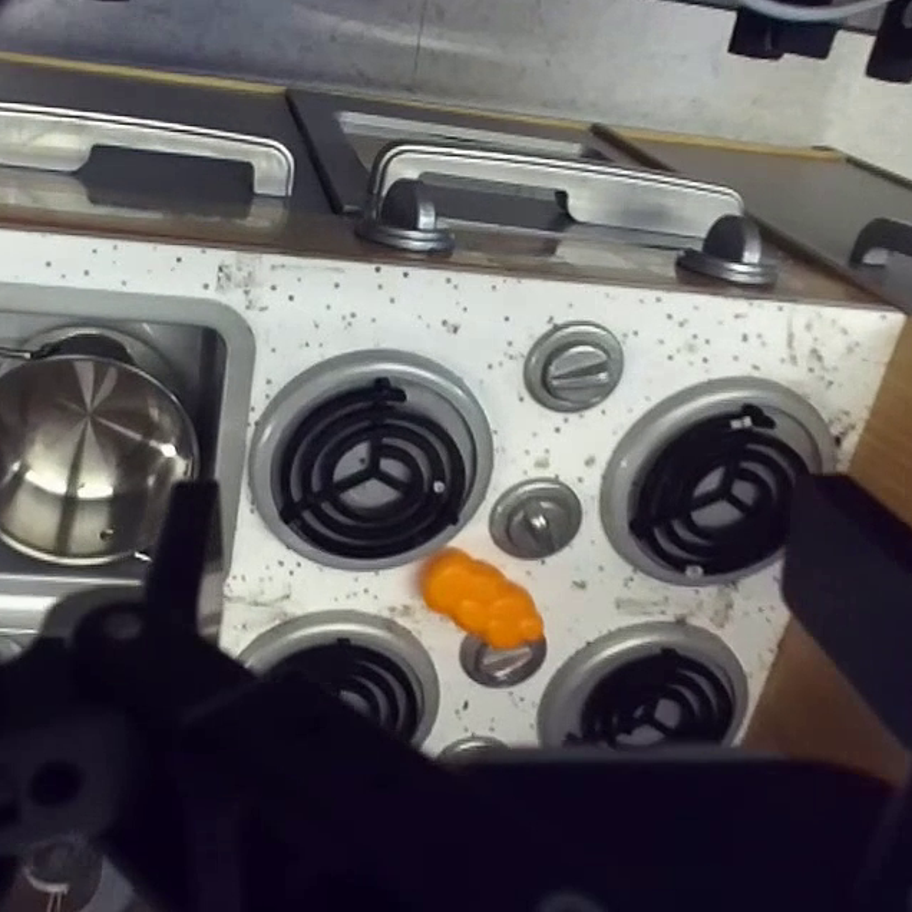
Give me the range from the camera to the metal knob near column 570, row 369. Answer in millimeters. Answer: Around 562 millimeters.
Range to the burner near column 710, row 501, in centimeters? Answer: Around 60.3 centimeters.
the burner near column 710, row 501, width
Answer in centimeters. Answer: Around 9.8 centimeters.
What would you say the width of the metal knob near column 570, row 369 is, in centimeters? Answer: Around 5.2 centimeters.
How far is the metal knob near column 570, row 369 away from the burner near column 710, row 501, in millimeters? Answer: Around 124 millimeters.
